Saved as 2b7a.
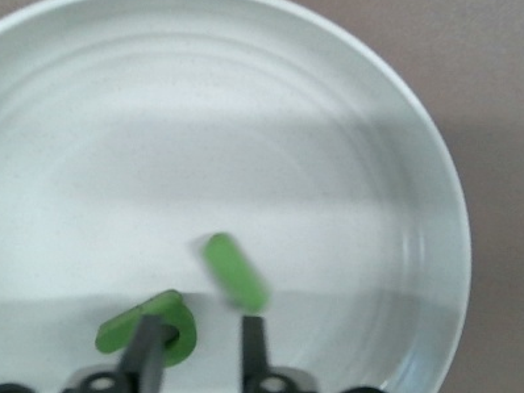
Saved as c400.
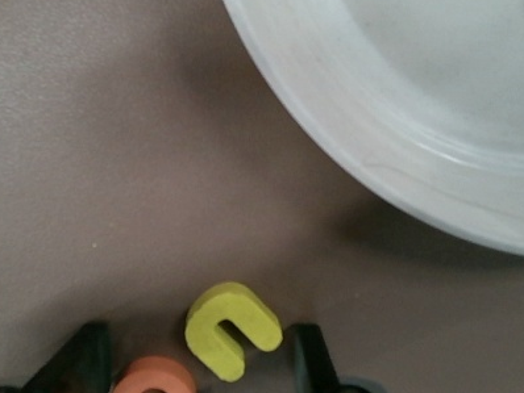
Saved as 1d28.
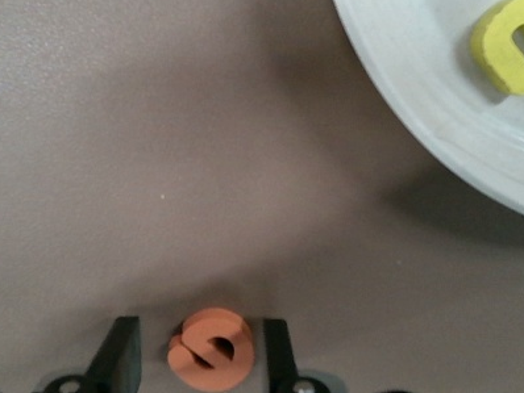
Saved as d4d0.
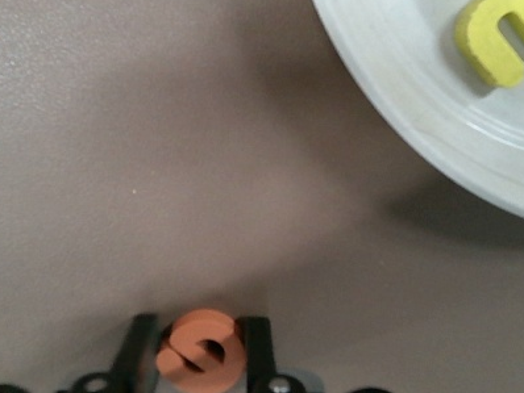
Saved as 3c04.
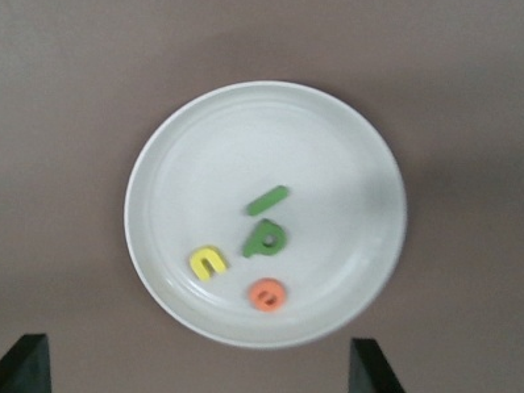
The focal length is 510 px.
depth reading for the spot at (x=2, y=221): 0.38 m.
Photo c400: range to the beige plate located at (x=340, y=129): 0.12 m.
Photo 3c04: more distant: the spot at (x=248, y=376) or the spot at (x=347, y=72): The spot at (x=248, y=376).
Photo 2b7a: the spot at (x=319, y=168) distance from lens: 0.18 m.
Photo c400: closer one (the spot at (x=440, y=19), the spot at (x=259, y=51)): The spot at (x=259, y=51).
